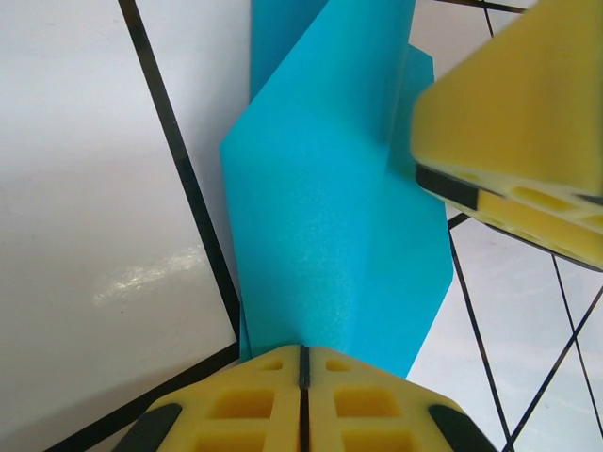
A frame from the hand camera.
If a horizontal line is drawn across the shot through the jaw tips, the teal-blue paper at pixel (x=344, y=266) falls above it.
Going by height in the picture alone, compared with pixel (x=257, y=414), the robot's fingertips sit higher.
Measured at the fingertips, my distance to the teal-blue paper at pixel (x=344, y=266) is 27 mm.
